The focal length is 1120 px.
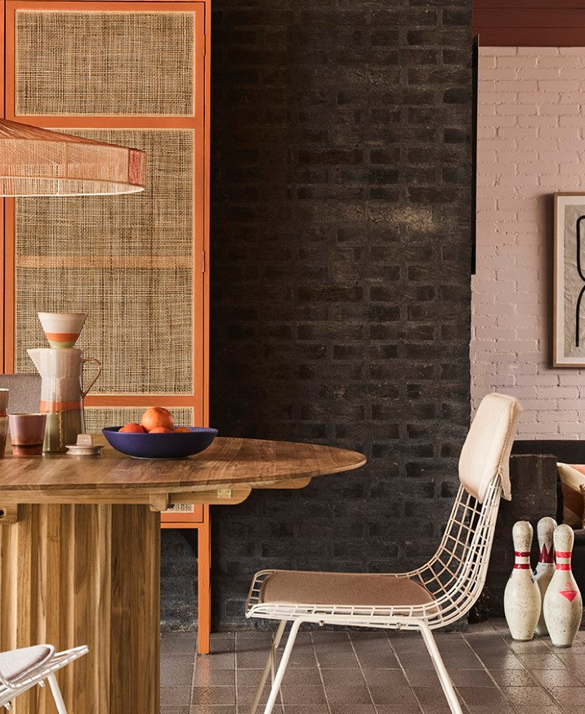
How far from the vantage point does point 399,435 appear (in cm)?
468

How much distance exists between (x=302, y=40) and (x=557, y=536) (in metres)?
2.27

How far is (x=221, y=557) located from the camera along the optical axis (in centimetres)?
465

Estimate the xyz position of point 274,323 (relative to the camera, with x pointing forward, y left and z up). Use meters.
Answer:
(4.67, 0.08, 0.14)

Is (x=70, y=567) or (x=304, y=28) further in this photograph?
(x=304, y=28)

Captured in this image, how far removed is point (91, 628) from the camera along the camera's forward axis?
246 cm

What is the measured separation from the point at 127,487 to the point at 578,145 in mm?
5097

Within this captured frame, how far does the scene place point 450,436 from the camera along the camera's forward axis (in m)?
4.68

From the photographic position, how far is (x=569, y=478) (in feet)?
18.6

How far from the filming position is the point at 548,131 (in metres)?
6.63

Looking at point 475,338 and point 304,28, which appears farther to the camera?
point 475,338

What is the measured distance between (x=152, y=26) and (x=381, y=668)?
8.35 ft

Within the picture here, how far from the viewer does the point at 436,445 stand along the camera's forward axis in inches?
184

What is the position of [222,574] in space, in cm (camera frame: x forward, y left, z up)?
(465, 29, -90)

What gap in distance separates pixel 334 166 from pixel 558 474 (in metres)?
2.06

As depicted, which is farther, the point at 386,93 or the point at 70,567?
the point at 386,93

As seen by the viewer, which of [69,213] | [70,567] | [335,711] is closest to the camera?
[70,567]

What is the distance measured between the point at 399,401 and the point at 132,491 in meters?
2.60

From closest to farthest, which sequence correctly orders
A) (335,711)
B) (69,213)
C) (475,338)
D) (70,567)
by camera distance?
(70,567), (335,711), (69,213), (475,338)

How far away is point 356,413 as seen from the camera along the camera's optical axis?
15.4 feet

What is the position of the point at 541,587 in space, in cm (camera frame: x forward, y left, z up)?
(460, -101, -94)

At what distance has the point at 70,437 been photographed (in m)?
2.86

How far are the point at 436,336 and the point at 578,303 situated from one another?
2.21 meters
